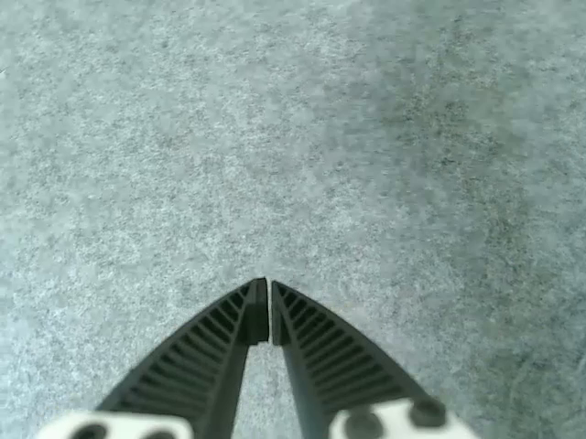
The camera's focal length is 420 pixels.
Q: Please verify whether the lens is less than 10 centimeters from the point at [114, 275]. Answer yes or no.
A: no
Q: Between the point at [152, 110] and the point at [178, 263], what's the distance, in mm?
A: around 90 millimeters
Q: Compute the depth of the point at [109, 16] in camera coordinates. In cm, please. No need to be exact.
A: around 23 centimeters
